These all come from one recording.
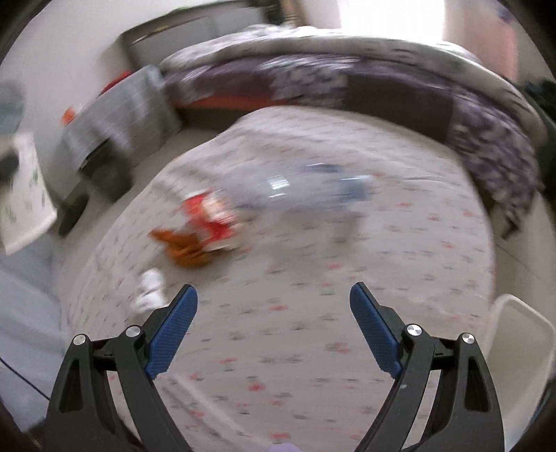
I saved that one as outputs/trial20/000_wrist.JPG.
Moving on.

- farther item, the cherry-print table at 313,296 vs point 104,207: point 104,207
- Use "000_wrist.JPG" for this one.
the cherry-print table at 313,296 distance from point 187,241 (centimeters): 17.6
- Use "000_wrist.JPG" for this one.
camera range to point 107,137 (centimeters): 85.2
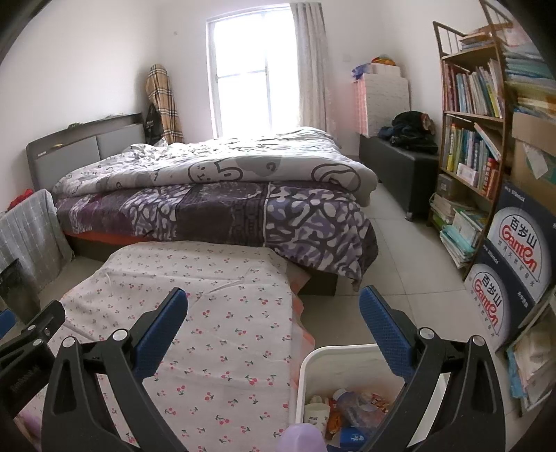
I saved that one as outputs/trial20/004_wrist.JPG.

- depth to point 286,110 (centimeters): 223.1
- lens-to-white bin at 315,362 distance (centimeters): 27.9
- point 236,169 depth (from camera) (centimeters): 66.2
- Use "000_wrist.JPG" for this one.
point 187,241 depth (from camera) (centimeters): 27.1
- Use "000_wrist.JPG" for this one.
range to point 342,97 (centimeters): 42.1
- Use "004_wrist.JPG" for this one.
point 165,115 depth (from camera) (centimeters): 212.8
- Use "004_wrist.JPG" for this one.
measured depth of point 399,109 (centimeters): 149.2
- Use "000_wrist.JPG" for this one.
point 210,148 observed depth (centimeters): 42.5
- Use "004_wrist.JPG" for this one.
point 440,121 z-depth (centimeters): 101.9
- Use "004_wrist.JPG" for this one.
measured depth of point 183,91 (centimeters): 218.6
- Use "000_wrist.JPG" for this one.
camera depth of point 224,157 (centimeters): 37.7
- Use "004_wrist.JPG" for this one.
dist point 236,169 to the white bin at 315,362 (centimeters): 58.1
